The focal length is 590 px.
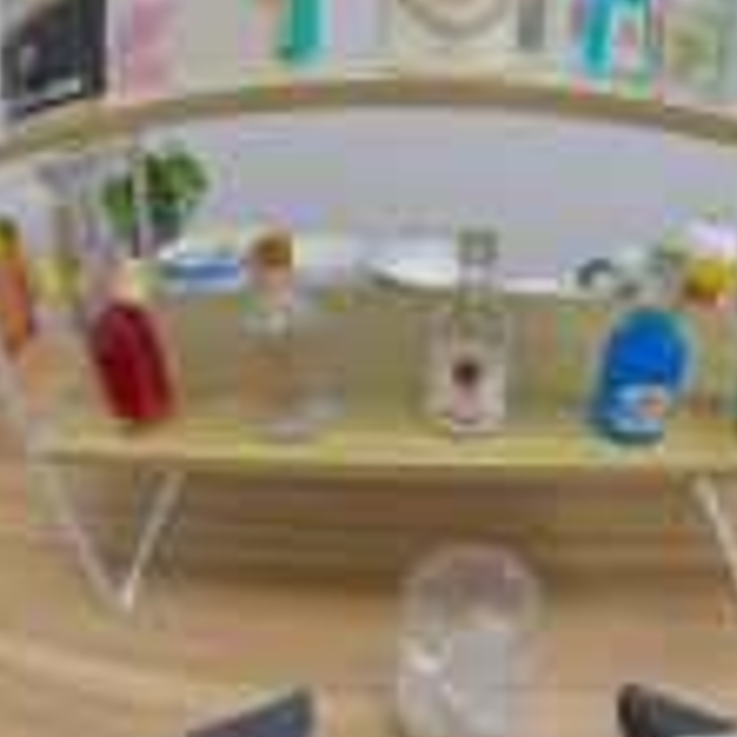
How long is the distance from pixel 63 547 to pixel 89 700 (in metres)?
0.153

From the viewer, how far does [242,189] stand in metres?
2.051

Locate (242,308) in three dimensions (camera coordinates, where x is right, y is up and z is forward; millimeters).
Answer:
(-94, 45, 421)

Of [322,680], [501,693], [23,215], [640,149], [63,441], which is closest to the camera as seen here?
[501,693]

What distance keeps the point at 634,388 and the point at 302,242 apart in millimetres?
544

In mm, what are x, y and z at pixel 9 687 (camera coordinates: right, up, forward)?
(-273, -217, 310)

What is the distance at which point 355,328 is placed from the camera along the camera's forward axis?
386 mm

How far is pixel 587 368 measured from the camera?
335 millimetres

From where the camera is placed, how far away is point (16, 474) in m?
0.512

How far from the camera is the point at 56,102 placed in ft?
0.672

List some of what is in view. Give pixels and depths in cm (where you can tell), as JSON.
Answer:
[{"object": "wooden table", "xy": [109, 640], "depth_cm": 35.4}, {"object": "leafy green plant", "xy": [156, 195]}]

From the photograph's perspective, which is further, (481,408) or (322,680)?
(322,680)

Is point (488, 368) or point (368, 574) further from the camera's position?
point (368, 574)

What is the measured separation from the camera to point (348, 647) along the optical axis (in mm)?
351

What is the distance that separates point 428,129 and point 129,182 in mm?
1029

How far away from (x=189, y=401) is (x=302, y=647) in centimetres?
17.7

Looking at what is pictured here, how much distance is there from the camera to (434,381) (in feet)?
0.891

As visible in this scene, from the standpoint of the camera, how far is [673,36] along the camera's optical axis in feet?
0.556
